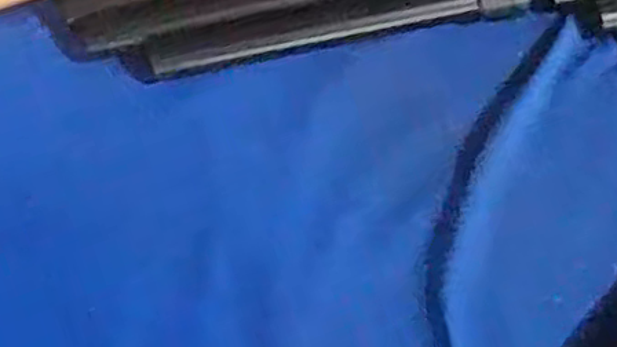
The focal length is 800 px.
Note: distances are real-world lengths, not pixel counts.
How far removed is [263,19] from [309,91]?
0.177 feet

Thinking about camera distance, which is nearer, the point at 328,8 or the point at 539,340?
the point at 539,340

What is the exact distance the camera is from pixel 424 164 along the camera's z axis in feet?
1.586

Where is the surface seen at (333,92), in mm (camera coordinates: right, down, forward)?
(17, -51, 499)

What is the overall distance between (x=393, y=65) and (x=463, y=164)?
0.080m

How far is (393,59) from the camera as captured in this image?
50.9 centimetres

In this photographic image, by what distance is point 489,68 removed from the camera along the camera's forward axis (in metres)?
0.508

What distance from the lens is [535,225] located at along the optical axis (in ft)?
1.533

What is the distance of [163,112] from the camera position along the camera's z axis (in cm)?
49.0

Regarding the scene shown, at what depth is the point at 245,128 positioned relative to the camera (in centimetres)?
48.9

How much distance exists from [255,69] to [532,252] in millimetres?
201

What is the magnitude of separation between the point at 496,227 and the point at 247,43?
190 millimetres

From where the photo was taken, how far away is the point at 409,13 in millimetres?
506

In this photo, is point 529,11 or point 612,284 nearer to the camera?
point 612,284

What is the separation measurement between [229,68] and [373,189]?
0.384 feet

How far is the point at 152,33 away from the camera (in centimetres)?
49.6

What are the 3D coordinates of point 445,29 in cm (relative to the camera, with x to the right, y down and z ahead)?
(9.1, -9.5, 51.6)

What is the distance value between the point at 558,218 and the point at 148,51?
268mm

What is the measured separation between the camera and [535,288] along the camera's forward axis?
1.476ft

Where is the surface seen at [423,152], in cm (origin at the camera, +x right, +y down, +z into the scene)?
(7.1, -1.3, 48.7)
